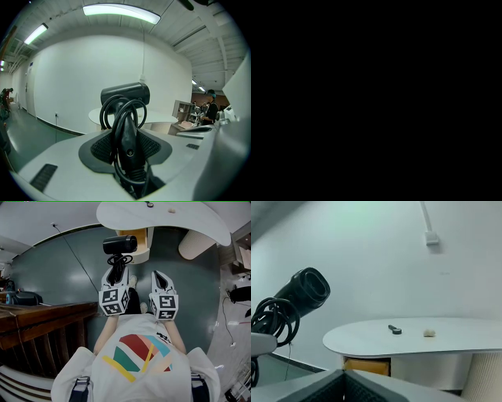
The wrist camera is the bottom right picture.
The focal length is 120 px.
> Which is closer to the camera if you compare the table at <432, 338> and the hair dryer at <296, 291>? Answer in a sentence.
Between the table at <432, 338> and the hair dryer at <296, 291>, the one that comes first in depth is the hair dryer.
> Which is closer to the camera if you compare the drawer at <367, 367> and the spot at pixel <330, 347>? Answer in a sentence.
Between the drawer at <367, 367> and the spot at pixel <330, 347>, the one that comes first in depth is the spot at pixel <330, 347>.
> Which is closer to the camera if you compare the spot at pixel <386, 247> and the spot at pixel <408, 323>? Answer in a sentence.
Between the spot at pixel <386, 247> and the spot at pixel <408, 323>, the one that comes first in depth is the spot at pixel <408, 323>.
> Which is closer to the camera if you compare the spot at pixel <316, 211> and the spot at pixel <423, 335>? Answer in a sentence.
Between the spot at pixel <316, 211> and the spot at pixel <423, 335>, the one that comes first in depth is the spot at pixel <423, 335>.
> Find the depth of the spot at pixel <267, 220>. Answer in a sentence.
The distance from the camera to the spot at pixel <267, 220> comes out to 135.6 centimetres.
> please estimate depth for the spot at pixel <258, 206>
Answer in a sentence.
Seen from the camera, the spot at pixel <258, 206> lies at a depth of 115.9 centimetres.
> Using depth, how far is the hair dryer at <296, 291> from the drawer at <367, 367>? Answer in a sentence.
The estimated distance from the drawer at <367, 367> to the hair dryer at <296, 291> is 58.2 centimetres.
